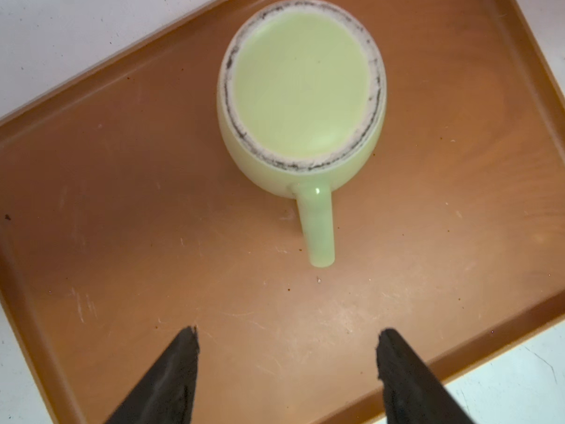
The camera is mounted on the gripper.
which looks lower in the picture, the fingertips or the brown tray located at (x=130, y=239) the fingertips
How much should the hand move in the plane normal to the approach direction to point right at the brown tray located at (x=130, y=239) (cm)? 10.5 cm left / 4.6 cm down
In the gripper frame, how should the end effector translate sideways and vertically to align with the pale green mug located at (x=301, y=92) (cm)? 0.5 cm right / 6.1 cm up
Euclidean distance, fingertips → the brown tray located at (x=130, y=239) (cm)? around 15.8 cm
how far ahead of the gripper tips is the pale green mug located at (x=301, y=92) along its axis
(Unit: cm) around 4.9 cm
